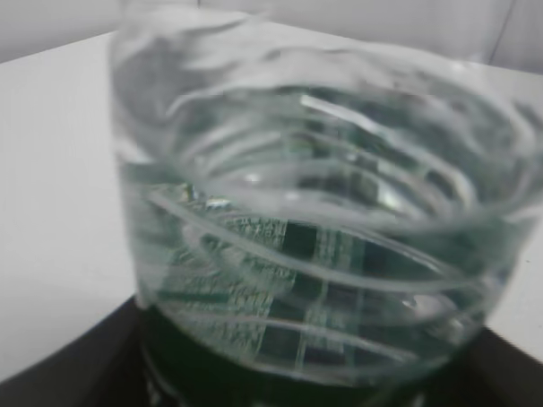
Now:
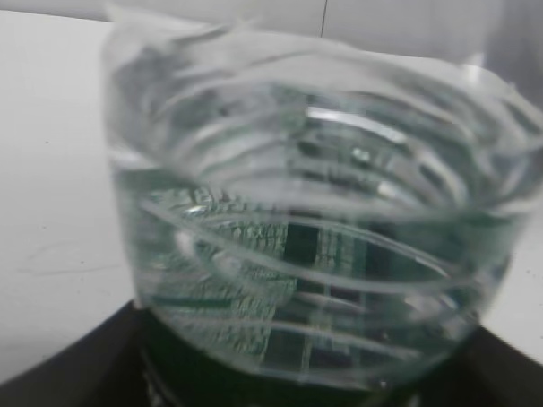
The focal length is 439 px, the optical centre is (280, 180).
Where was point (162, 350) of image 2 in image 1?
on the gripper
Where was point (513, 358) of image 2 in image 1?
on the gripper
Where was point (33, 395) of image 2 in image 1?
on the gripper
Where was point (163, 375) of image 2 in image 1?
on the gripper
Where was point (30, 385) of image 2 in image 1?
on the gripper
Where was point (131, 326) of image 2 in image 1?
on the gripper
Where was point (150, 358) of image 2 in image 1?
on the gripper
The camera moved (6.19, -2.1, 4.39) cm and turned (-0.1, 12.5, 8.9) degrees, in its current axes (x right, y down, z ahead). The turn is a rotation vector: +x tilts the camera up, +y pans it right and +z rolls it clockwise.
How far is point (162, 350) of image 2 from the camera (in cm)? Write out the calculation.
In image 1: it moves with the camera, so can't triangulate
Depth by eye ≈ 9.5 cm
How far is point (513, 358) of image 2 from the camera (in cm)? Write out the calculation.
In image 1: it moves with the camera, so can't triangulate
Depth by eye ≈ 7.7 cm
